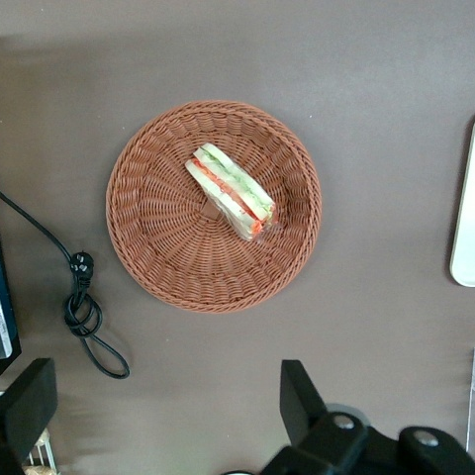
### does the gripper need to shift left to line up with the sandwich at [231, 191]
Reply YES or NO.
NO

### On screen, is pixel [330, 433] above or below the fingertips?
below

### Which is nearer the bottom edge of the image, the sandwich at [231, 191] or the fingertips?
the fingertips

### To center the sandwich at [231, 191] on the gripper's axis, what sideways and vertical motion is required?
right by 53 millimetres and up by 63 millimetres

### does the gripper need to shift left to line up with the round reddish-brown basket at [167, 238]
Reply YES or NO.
YES

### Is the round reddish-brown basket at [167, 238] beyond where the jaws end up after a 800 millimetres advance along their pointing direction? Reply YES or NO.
NO

